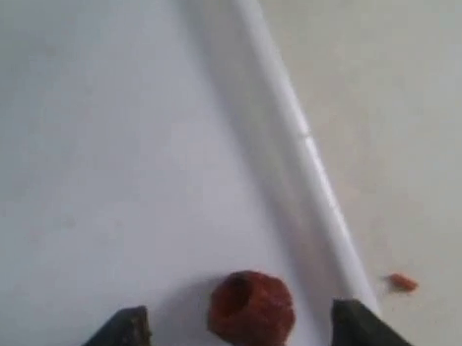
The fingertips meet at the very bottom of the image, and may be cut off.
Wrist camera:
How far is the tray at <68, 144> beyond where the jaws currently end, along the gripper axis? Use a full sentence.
Along the tool axis, the tray at <68, 144> sits beyond the tool tip by 4.6 centimeters.

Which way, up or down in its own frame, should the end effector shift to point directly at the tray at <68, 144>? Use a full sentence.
For pointing at the tray at <68, 144>, the required vertical shift in the tool frame is up.

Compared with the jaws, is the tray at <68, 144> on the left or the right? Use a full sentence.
From the hand's current position, the tray at <68, 144> is to the left.

